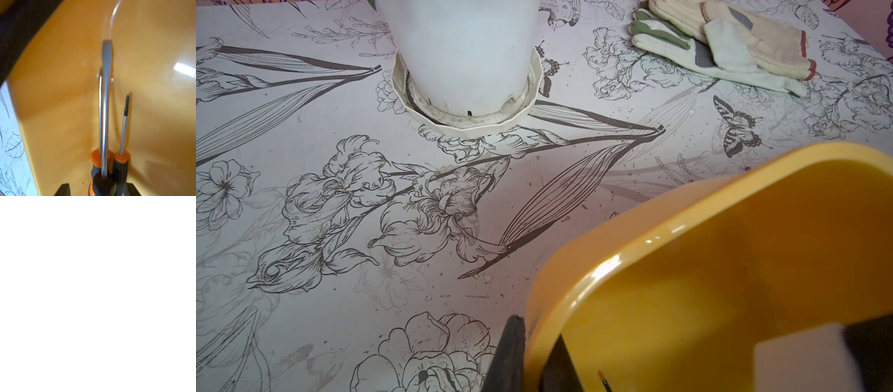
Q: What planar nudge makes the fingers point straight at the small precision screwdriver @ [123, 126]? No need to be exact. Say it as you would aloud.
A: right: two centimetres / up: three centimetres
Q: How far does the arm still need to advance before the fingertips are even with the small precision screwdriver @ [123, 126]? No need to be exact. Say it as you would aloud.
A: three centimetres
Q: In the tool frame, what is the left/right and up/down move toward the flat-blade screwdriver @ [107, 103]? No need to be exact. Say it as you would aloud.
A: right: one centimetre / up: five centimetres
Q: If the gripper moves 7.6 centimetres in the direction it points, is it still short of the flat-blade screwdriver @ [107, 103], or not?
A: no
